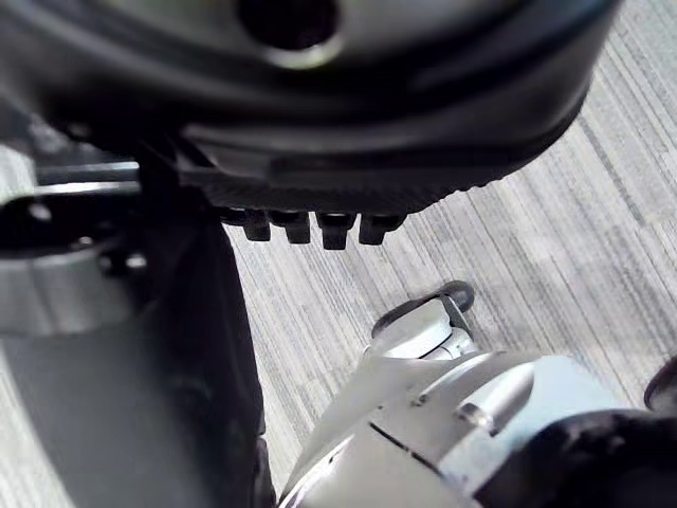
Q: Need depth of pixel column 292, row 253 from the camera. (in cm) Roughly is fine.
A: Close to 61cm.
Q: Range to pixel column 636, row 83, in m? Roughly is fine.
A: 0.53m from the camera.
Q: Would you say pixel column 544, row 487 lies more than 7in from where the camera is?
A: no
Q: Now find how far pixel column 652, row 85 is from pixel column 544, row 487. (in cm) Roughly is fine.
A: I get 73cm.
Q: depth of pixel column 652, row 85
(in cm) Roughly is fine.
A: It's about 52cm away.
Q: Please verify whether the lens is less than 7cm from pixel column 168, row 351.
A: yes
